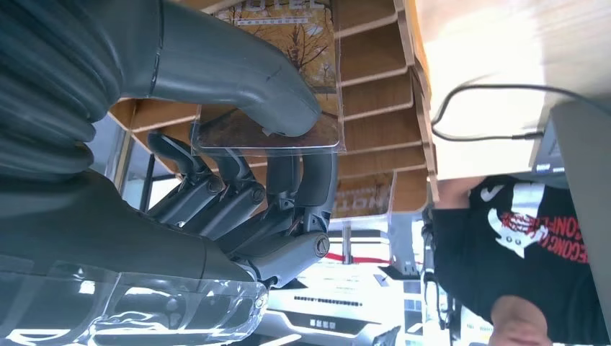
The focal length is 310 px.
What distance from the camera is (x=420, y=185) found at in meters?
0.24

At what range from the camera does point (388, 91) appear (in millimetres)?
199

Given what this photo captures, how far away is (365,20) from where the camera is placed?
0.532ft

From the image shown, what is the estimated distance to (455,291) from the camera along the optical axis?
109.5 centimetres

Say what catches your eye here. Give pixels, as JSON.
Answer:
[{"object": "card", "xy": [318, 63]}]
